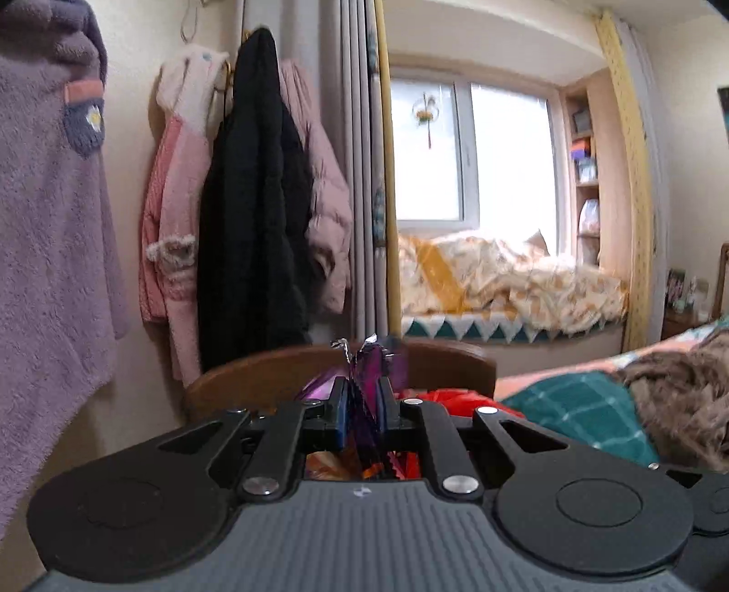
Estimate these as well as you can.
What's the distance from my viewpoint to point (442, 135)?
1.875 m.
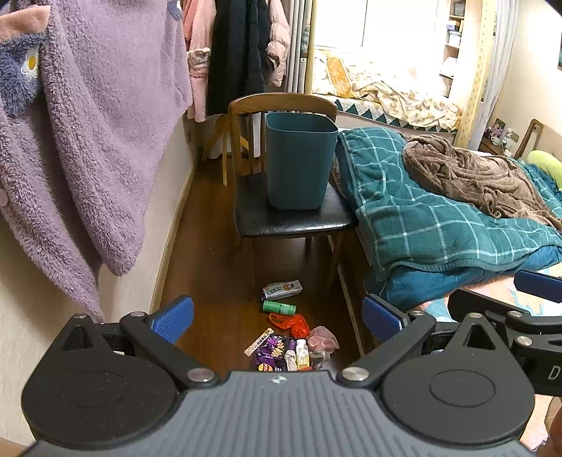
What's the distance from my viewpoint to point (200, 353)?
0.929 m.
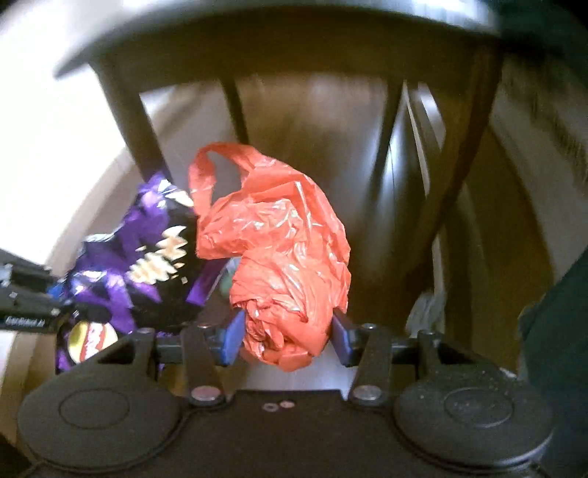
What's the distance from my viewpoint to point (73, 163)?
0.503 m.
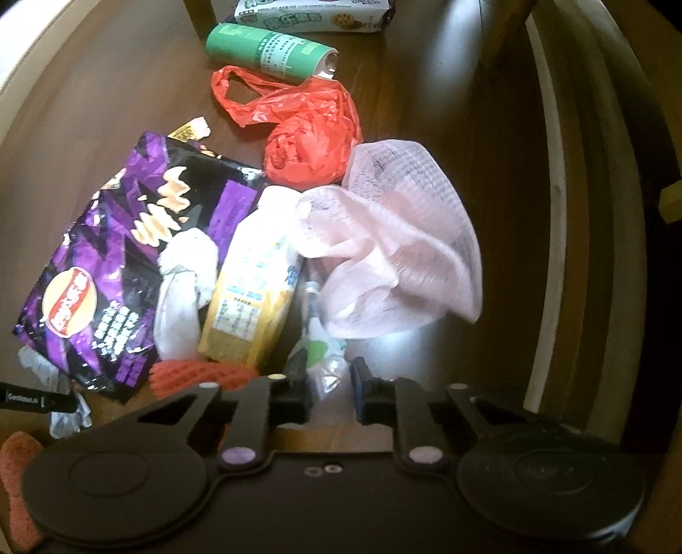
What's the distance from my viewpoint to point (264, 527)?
0.039 m.
